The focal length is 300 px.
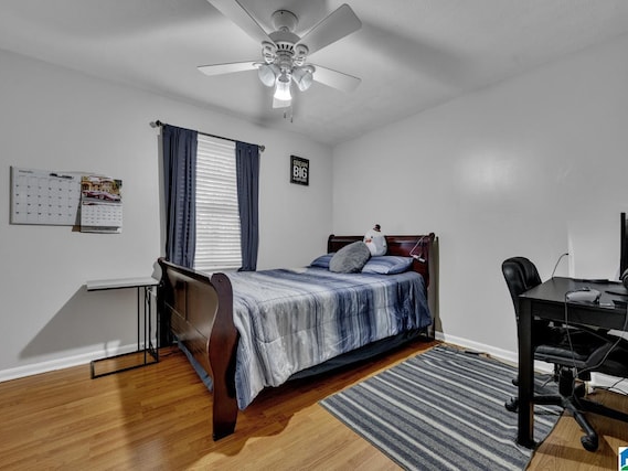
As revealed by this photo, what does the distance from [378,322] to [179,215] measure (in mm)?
2203

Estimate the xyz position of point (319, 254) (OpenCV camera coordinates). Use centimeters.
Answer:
(9, 28, 441)

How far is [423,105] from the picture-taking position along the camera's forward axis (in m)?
3.19

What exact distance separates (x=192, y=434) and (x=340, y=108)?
311 cm

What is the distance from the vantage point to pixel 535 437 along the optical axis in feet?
5.10

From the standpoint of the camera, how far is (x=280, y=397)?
206 cm

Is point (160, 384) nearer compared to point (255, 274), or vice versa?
point (160, 384)

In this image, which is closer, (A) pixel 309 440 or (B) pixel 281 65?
(A) pixel 309 440

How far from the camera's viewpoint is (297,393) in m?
2.12

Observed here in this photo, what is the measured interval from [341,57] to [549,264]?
7.77ft

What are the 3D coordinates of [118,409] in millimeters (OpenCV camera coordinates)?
(-1223, 1098, 1955)

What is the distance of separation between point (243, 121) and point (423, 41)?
7.29 feet

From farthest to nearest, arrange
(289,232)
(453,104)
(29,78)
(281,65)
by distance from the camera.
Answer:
(289,232), (453,104), (29,78), (281,65)

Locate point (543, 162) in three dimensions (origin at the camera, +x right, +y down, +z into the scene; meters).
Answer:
(1.91, -0.60, 2.40)

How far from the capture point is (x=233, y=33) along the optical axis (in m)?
2.13

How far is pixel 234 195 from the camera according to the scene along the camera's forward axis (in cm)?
355

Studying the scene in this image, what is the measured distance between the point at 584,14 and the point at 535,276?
1734 mm

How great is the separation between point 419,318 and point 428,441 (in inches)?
56.8

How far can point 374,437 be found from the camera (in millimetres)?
1626

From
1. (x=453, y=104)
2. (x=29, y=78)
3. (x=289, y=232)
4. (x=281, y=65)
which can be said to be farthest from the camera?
(x=289, y=232)

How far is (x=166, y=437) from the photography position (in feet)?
5.47

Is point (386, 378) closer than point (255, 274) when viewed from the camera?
Yes

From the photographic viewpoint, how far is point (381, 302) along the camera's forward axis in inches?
103
